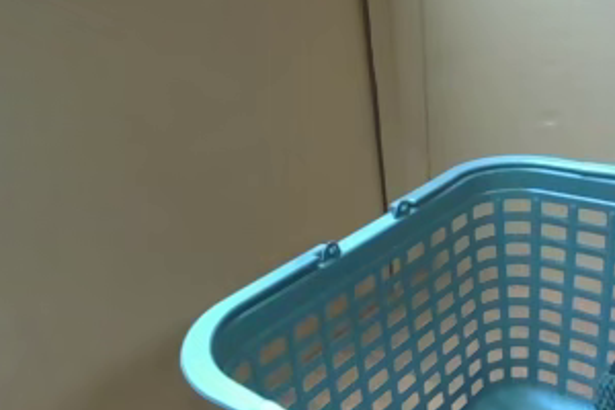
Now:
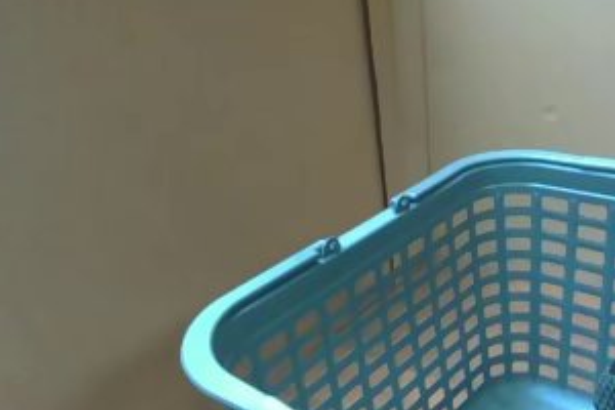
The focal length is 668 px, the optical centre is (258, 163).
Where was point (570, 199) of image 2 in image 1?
[570, 205]
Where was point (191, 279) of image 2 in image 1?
[191, 283]
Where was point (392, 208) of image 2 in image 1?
[392, 212]
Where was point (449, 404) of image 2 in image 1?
[449, 409]
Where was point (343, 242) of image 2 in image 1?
[342, 247]
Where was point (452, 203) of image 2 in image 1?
[451, 209]
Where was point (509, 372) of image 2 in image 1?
[508, 377]
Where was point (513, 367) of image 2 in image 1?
[512, 373]
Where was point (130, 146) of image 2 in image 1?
[130, 150]
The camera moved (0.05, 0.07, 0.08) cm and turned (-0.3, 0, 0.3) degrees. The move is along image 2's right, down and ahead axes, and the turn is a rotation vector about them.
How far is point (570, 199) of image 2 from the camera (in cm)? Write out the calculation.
In image 1: (570, 205)
Lens distortion: small
With the camera's turn undone = (570, 205) rotated by (0.3, 0, -0.3) degrees = (570, 200)
Shift in y = 200 - 199 = 1 px, too small to triangulate
Depth ~ 61.5 cm
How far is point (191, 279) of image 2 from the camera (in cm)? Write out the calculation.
In image 1: (191, 283)
Lens distortion: small
With the camera's turn undone = (191, 283) rotated by (0.3, 0, -0.3) degrees = (192, 280)
Shift in x = 192 - 191 = 1 px, too small to triangulate
Depth ~ 70.1 cm
